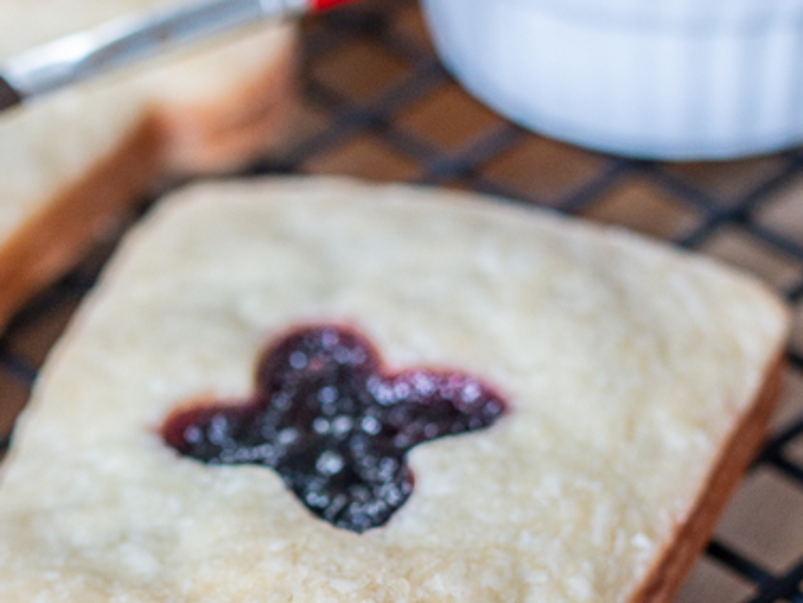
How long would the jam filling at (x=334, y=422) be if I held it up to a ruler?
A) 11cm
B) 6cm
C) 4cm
C)
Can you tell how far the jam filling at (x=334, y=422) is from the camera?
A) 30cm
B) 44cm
A)
